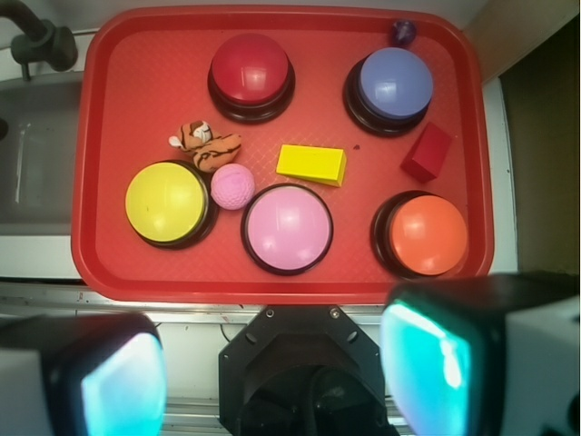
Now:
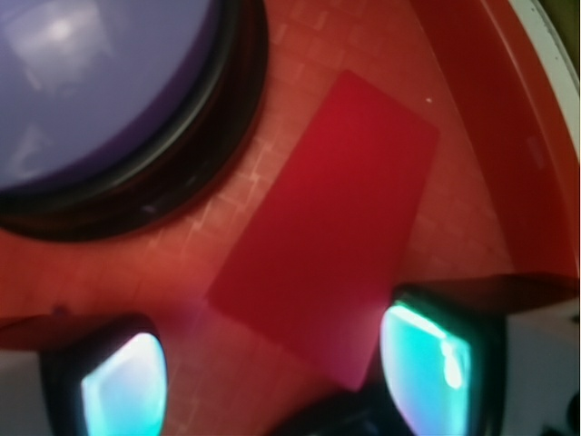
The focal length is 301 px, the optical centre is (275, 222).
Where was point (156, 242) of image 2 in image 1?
[384, 141]
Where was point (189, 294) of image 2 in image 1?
[387, 156]
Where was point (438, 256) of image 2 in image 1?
[447, 173]
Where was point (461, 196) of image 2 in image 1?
[457, 161]
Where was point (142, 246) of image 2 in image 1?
[380, 141]
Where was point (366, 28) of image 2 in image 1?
[447, 114]
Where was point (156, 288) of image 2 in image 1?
[380, 151]
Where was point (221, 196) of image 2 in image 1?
[402, 137]
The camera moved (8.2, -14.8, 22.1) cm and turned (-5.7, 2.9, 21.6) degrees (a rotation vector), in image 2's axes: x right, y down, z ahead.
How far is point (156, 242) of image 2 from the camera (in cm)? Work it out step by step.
Match in image 1: (384, 141)
Lens distortion: small
Without the rotation = (384, 141) rotated by (5.7, -2.9, -21.6) degrees = (327, 77)
Parallax in x = 327 - 156 = 171 px
Pixels from centre = 327 - 275 = 52 px
Depth = (focal length · move right - pixels from centre · move ahead) / parallax = (301 · 8.2 - 52 · 22.1) / 171 = (2468.2 - 1149.2) / 171 = 1319 / 171 = 7.7 cm
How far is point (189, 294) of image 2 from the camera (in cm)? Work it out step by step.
Match in image 1: (387, 156)
Lens distortion: small
Without the rotation = (387, 156) rotated by (5.7, -2.9, -21.6) degrees = (336, 91)
Parallax in y = 91 - 294 = -203 px
Pixels from centre = 91 - 222 = -131 px
Depth = (focal length · move down - pixels from centre · move ahead) / parallax = (301 · (-14.8) - (-131) · 22.1) / (-203) = (-4454.8 - (-2895.1)) / (-203) = -1559.7 / (-203) = 7.7 cm
